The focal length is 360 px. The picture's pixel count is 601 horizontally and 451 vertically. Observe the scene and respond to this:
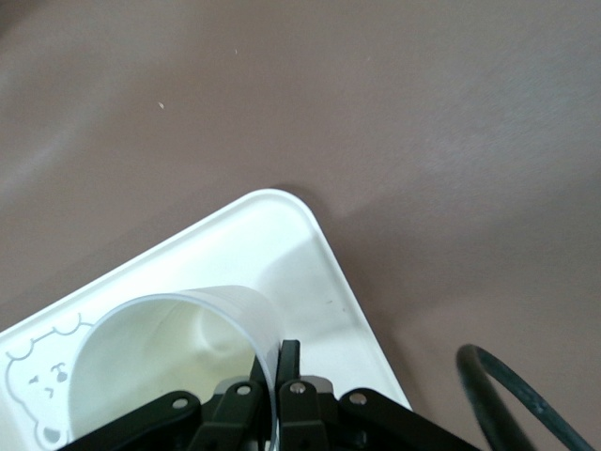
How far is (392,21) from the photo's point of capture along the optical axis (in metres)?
0.224

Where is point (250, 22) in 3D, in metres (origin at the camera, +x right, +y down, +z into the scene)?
(-0.035, -0.138, 0.243)

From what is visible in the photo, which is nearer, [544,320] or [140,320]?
[140,320]

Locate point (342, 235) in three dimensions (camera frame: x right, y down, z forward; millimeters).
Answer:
(26, 5, 236)

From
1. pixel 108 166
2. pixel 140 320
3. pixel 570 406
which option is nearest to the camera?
pixel 140 320

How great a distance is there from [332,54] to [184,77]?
0.105 metres

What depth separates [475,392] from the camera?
4.12 inches

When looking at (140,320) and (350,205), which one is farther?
(350,205)

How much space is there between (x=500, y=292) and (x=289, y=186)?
14.6 centimetres

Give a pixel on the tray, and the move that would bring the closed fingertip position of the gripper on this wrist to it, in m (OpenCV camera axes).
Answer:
[283,245], offset (-0.002, -0.047, 0.076)

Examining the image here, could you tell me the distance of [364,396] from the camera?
4.28 inches

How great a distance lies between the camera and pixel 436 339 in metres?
0.226

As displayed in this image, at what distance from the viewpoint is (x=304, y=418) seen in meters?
0.097

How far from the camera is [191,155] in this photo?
0.837ft

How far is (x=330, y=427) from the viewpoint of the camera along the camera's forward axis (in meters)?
0.105

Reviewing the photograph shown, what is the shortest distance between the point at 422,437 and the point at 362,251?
14.7 centimetres

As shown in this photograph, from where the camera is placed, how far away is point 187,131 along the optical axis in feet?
0.836
